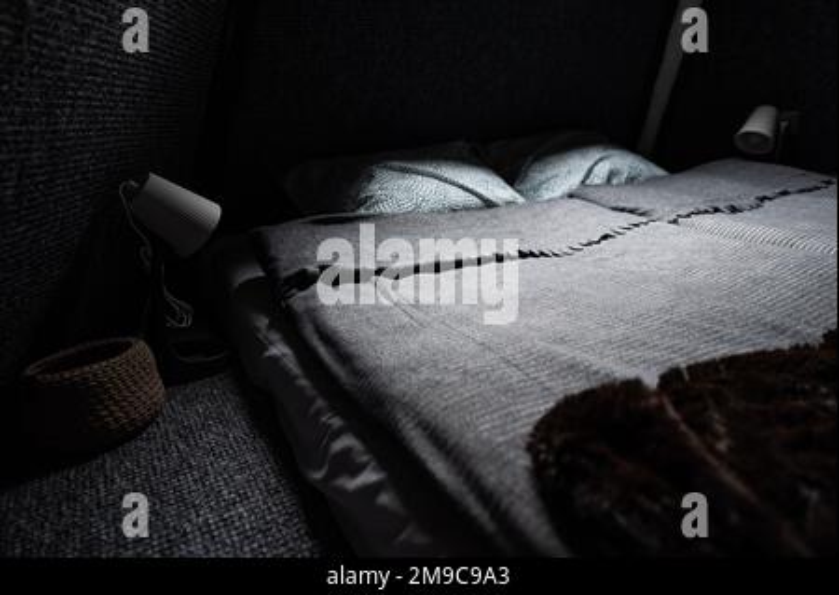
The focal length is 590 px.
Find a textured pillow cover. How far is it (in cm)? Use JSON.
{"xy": [399, 183], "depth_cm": 139.3}
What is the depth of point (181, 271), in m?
1.398
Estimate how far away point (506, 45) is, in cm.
173.1
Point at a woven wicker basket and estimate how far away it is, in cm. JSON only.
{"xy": [92, 396], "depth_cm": 92.0}
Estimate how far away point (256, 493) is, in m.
0.928
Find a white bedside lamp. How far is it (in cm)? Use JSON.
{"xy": [174, 213], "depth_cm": 102.3}
